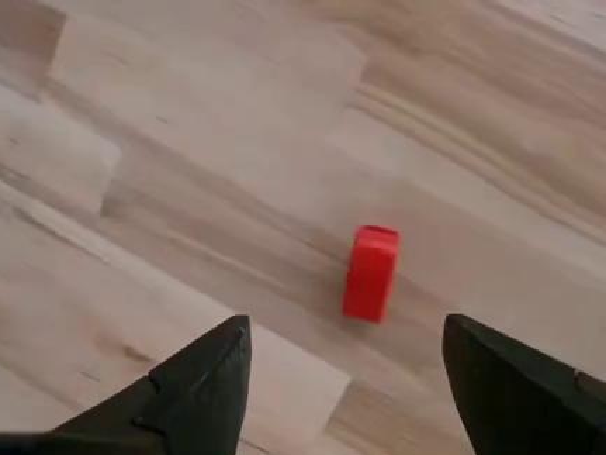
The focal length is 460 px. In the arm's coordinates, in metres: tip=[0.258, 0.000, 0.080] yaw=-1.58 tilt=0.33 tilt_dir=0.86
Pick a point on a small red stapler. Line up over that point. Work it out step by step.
Small red stapler: at (370, 272)
Spot straight below the gripper: (385, 275)
Error right in the picture ≈ -0.006 m
Error up in the picture ≈ 0.001 m
Picture right, in the arm's axes = (cos(yaw), sin(yaw)) = (cos(-1.58), sin(-1.58)) = (-0.009, -1.000)
Picture up, in the arm's axes = (-sin(yaw), cos(yaw)) = (1.000, -0.009)
Move = error right × picture right + error up × picture up = -0.006 × (-0.009, -1.000) + 0.001 × (1.000, -0.009) = (0.001, 0.006) m
Goal = tip + move = (0.258, 0.000) + (0.001, 0.006) = (0.259, 0.006) m
Length of the move = √(0.001² + 0.006²) = 0.006 m
Lined up before moving (within 0.02 m)? 0.006 < 0.02, so yes
